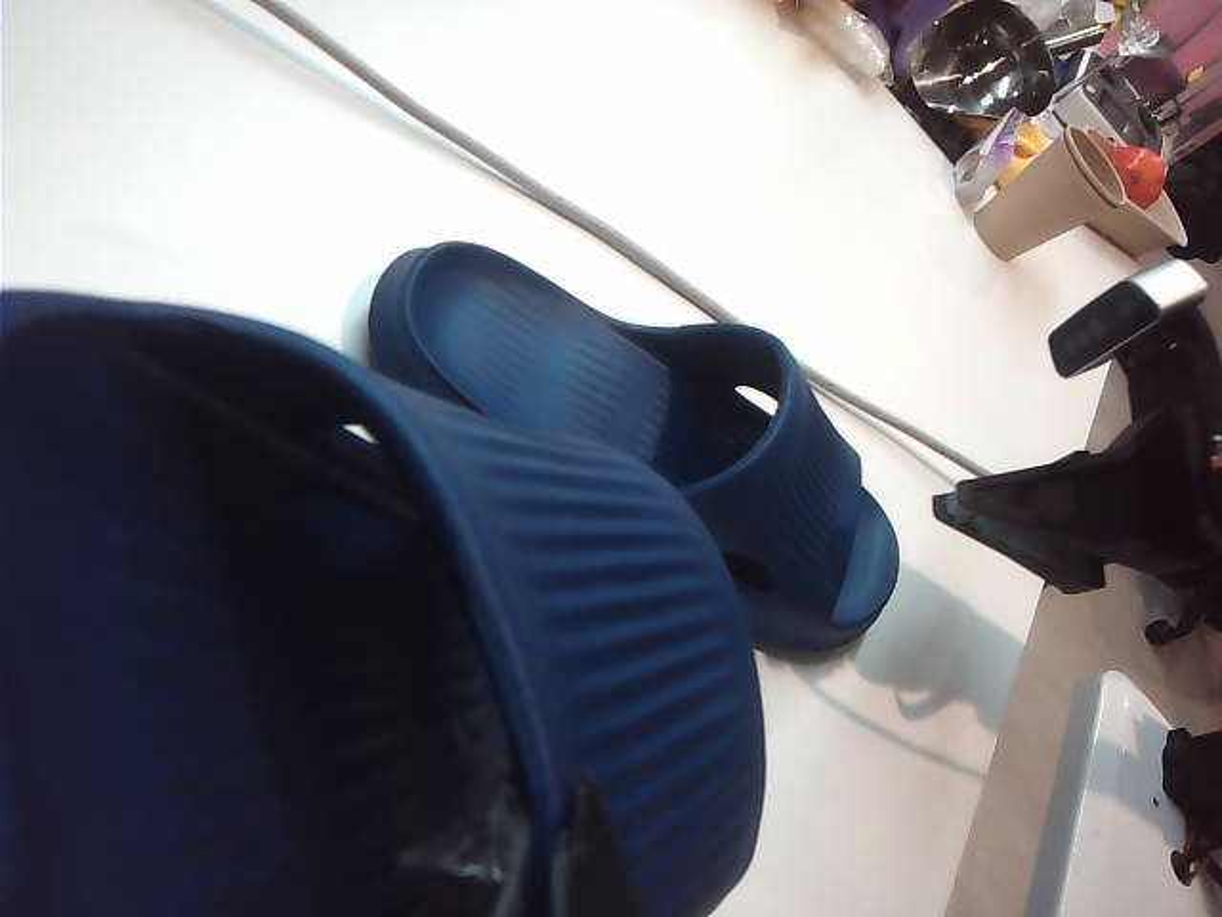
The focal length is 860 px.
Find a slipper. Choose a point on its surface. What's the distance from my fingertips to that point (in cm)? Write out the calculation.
Where the fingertips would meet: at (542, 808), depth ≈ 9.5 cm
Slipper: at (468, 325), depth ≈ 35.2 cm
Ahead = object depth - fingertip depth = 35.2 - 9.5 = 25.7 cm
Right of the fingertips ≈ -5.5 cm
Down from the fingertips ≈ -9.3 cm
Straight-line distance = √(ahead² + right² + down²) = √(25.7² + (-5.5)² + (-9.3)²) = 27.9 cm
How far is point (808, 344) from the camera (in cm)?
54.1
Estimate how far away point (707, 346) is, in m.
0.395
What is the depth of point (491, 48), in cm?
48.2
